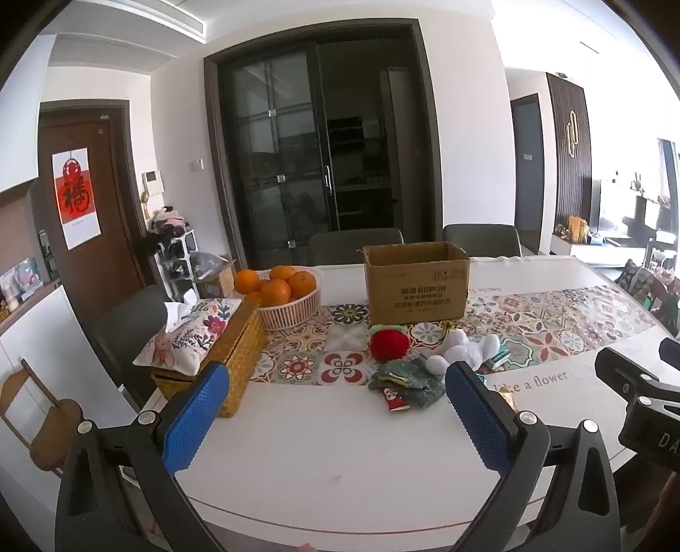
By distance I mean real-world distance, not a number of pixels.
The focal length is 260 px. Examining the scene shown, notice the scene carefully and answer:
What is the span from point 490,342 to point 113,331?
928 mm

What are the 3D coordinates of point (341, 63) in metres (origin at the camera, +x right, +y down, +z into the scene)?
(0.032, -1.812, 1.522)

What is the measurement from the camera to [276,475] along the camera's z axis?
30.0 centimetres

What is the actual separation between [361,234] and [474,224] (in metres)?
0.485

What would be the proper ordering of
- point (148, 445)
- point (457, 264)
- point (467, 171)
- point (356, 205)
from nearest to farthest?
point (148, 445) → point (457, 264) → point (467, 171) → point (356, 205)

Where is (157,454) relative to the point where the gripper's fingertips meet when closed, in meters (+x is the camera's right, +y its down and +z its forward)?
(-0.050, 0.012, -0.081)

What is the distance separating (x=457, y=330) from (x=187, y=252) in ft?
6.340

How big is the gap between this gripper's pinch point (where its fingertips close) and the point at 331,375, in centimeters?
38.0

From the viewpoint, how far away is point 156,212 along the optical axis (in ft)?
5.552

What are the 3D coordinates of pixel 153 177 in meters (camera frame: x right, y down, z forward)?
(-1.482, -0.903, 1.586)

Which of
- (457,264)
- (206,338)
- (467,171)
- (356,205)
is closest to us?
(206,338)

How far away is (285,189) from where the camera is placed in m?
1.781

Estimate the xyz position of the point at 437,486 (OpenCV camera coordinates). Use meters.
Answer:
(0.134, 0.263, 0.255)

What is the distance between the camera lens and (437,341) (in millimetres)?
532

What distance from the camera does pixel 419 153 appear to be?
5.459 ft

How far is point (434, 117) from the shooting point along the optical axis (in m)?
1.340

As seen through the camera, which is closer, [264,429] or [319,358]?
[264,429]

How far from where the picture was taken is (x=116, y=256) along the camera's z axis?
4.664ft

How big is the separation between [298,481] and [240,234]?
1918mm

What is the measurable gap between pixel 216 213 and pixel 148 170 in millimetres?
749

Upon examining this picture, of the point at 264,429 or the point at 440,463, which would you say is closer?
the point at 440,463

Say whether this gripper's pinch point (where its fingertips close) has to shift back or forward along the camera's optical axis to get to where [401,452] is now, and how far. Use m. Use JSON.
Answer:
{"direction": "forward", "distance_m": 0.187}

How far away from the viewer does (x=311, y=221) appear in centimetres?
187.1

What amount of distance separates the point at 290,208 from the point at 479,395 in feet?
6.285

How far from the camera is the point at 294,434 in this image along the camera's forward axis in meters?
0.369

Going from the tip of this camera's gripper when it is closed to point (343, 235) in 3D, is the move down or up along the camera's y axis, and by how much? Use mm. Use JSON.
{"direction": "up", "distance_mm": 239}

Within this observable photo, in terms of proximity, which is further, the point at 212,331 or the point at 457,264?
the point at 457,264
